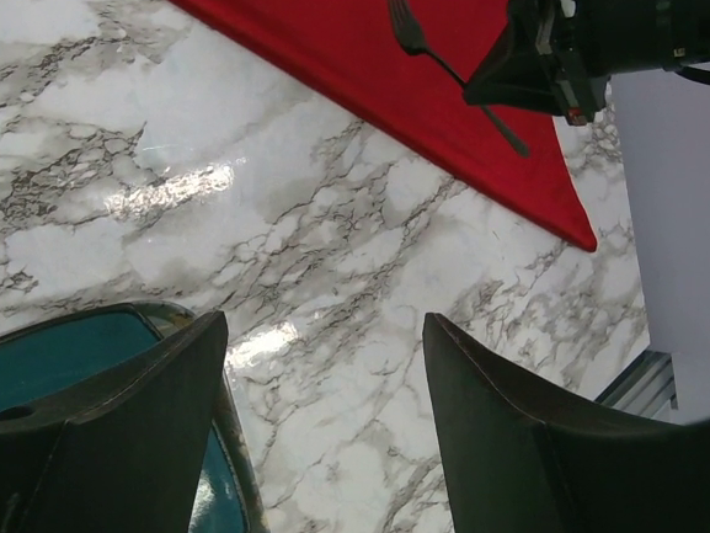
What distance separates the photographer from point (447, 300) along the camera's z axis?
449 mm

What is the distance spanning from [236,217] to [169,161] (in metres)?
0.056

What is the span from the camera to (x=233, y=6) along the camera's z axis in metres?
0.316

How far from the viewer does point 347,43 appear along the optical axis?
0.374 meters

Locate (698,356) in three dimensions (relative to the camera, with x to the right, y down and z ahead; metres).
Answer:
(0.488, 0.128, 0.690)

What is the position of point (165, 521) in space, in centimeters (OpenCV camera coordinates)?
(-3.9, 5.2, 9.7)

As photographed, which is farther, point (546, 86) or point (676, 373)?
point (676, 373)

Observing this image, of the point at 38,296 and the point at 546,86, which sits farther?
the point at 546,86

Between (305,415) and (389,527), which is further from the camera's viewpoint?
(389,527)

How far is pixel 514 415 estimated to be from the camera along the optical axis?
7.3 centimetres

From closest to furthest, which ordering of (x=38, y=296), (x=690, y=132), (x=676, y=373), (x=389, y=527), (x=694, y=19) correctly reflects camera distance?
1. (x=694, y=19)
2. (x=38, y=296)
3. (x=389, y=527)
4. (x=690, y=132)
5. (x=676, y=373)

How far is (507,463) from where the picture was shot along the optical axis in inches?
2.93

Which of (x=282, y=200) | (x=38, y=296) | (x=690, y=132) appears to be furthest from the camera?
(x=690, y=132)

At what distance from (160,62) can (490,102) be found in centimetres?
22.6

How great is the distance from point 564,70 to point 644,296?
1.783ft

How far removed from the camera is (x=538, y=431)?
6.3 centimetres

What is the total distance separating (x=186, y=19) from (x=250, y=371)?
0.770 feet

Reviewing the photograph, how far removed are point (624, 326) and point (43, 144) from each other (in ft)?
2.252

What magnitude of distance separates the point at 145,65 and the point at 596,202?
540 millimetres

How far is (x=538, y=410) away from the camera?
0.075 metres

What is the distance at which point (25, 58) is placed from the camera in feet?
0.823

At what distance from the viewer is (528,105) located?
333mm

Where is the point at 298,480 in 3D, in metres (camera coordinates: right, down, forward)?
(-0.042, 0.159, 0.356)
